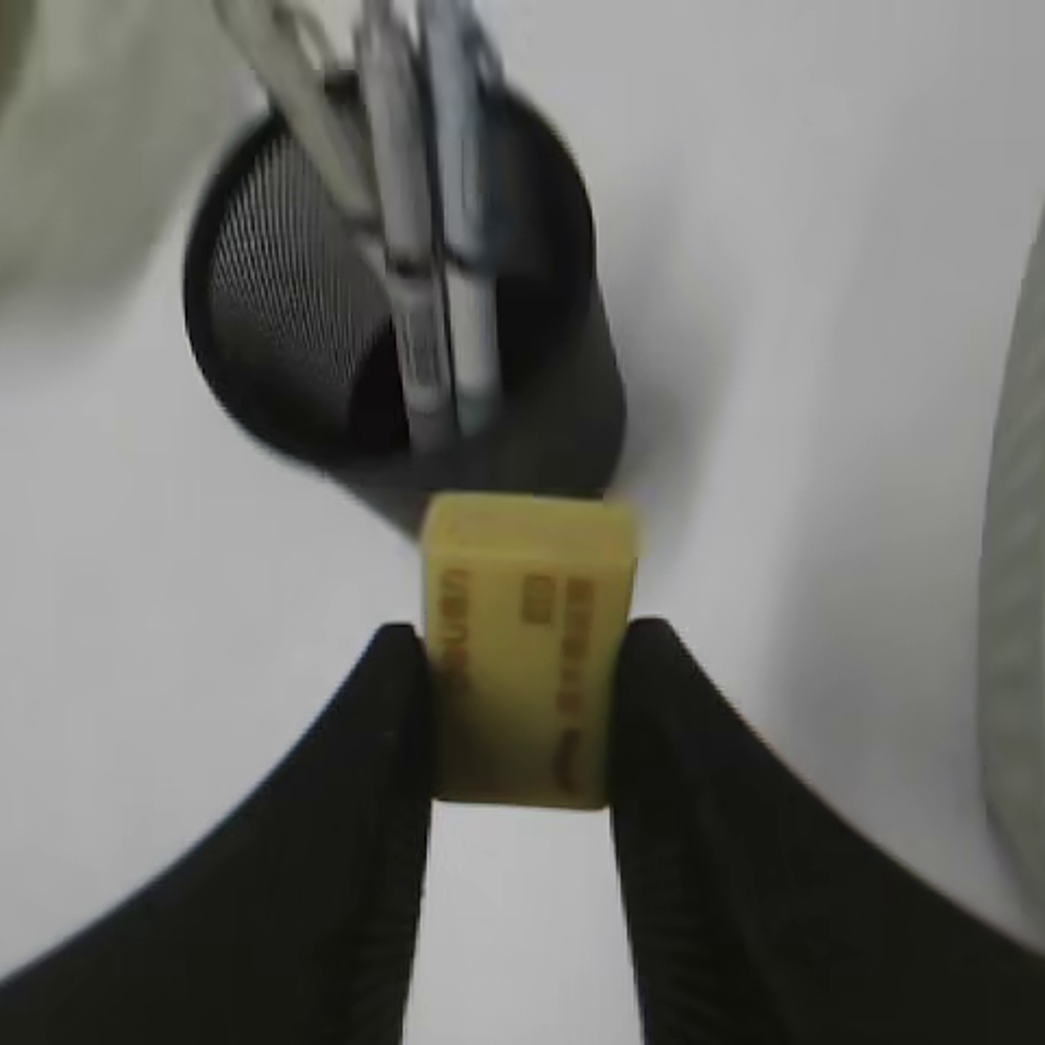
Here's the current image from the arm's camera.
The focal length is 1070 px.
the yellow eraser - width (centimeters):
2
